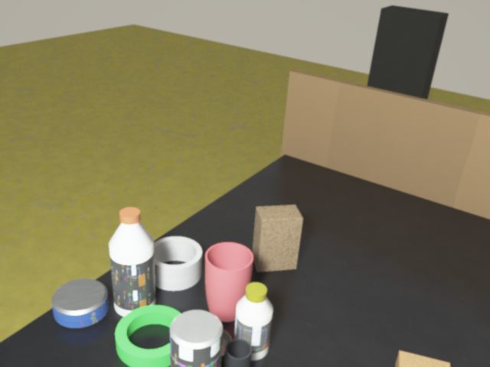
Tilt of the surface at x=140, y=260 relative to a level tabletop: 90°
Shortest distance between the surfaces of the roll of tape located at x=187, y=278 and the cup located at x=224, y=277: 5 centimeters
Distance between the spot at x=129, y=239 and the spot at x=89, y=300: 13 centimeters
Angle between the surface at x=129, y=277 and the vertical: 0°
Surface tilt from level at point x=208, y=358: 90°
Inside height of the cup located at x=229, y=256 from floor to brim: 11 centimeters
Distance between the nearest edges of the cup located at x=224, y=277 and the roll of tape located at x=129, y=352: 5 centimeters
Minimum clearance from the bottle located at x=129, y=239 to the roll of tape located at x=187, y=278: 2 centimeters
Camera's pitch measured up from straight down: 62°
